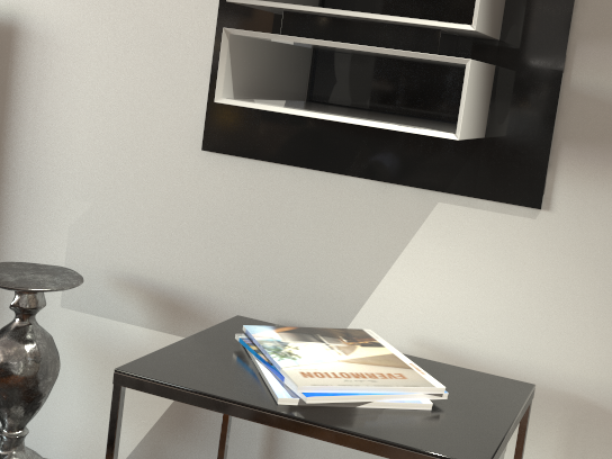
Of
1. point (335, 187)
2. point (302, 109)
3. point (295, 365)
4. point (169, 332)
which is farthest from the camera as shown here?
point (169, 332)

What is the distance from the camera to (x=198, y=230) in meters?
2.07

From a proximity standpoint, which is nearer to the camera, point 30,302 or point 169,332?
point 30,302

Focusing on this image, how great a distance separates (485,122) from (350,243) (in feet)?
1.19

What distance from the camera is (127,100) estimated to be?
2103mm

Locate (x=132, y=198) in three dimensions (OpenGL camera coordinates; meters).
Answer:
(-0.37, 0.07, -2.12)

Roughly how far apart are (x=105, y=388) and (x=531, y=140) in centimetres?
107

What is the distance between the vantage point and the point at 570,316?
1.81 m

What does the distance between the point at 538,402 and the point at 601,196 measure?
1.32 ft

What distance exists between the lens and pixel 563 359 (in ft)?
5.98

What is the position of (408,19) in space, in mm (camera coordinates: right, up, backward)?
(173, 351, -1639)

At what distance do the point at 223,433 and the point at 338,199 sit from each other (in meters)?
0.53

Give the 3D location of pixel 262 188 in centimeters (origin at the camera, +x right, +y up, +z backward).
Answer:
(-9, 8, -201)

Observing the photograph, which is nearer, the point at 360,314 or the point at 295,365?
the point at 295,365

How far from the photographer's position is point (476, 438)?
4.86 feet

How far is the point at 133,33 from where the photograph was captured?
2.08 meters

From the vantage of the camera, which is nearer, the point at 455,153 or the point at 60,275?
the point at 455,153

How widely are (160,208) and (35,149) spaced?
34 cm

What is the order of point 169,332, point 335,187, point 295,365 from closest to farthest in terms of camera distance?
1. point 295,365
2. point 335,187
3. point 169,332

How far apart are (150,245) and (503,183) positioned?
2.52ft

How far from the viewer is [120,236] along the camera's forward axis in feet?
7.03

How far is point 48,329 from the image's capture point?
224 cm

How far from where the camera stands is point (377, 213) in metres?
1.92
